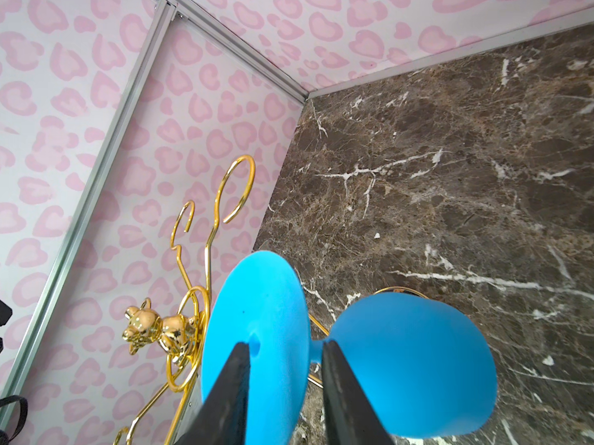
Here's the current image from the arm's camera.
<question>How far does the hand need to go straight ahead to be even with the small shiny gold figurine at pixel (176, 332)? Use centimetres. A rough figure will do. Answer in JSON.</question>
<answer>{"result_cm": 7}</answer>
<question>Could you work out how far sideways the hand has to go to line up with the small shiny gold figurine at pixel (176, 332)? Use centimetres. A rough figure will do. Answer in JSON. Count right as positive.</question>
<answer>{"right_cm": -7}</answer>
